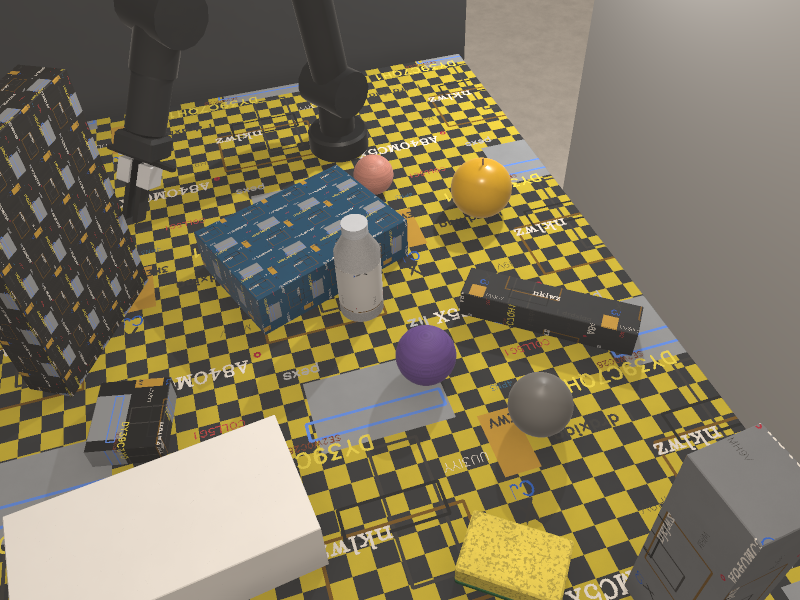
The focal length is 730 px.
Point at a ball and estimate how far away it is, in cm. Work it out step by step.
Location: (425, 355)
Edges: (426, 325), (426, 385)
Span in pixels = 385 − 325 = 60 px
Actual span ≈ 6.4 cm
Depth = focal length × actual span / span in pixels = 730 × 6.4 / 60 = 77.9 cm
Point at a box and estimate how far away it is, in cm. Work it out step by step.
Location: (294, 245)
Edges: (223, 287), (380, 199)
Span in pixels = √((380 − 223)² + (287 − 199)²) = 180 px
Actual span ≈ 22.8 cm
Depth = focal length × actual span / span in pixels = 730 × 22.8 / 180 = 92.5 cm
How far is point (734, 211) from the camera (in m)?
1.119
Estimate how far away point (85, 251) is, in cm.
79.9
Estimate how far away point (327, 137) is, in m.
1.092
